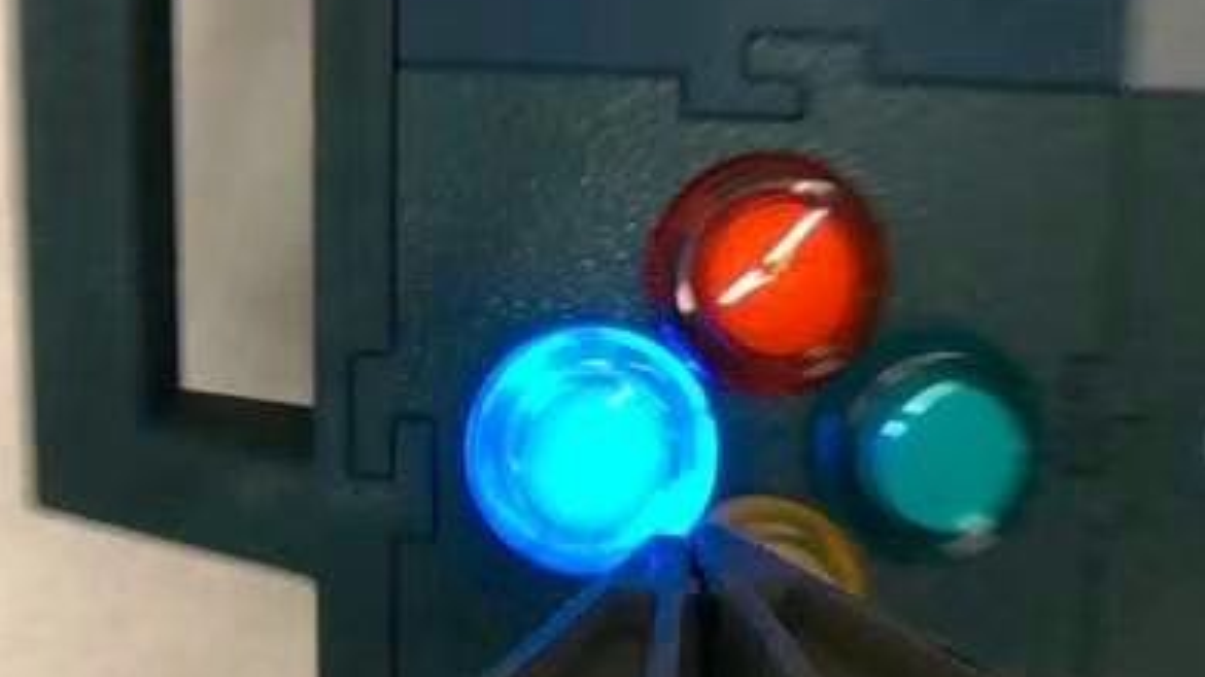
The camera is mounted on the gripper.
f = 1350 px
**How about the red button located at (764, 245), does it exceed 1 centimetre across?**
yes

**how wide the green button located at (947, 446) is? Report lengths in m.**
about 0.023 metres

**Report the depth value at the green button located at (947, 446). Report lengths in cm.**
about 17.8 centimetres

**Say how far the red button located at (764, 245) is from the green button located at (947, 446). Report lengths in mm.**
about 37 millimetres

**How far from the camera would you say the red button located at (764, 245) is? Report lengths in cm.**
about 17.1 centimetres

